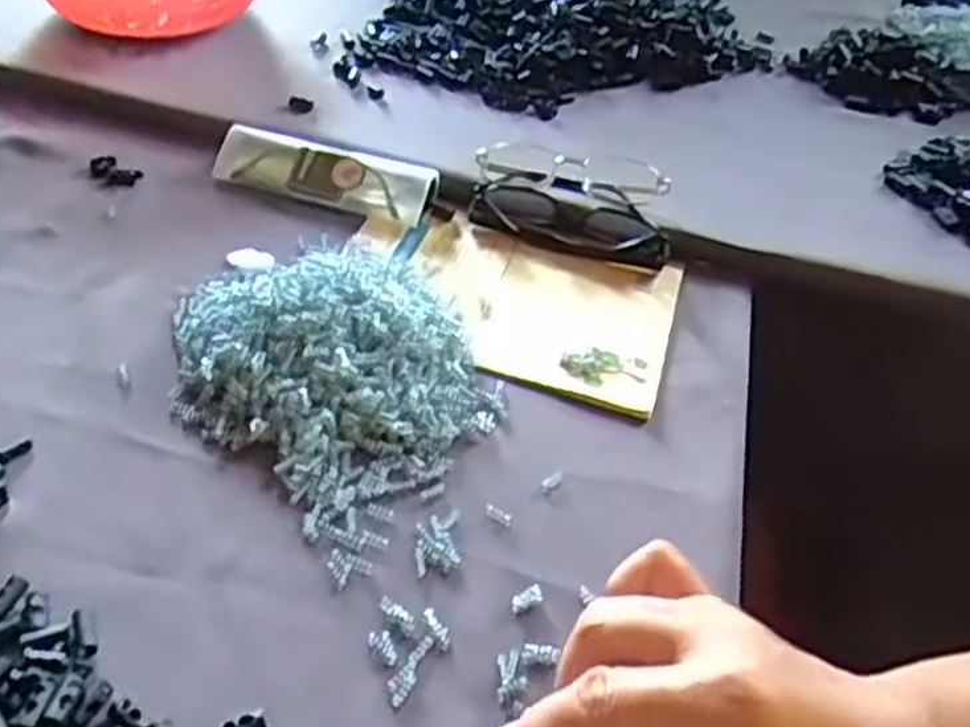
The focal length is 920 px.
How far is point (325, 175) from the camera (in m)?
0.63
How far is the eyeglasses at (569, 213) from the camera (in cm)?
62.0
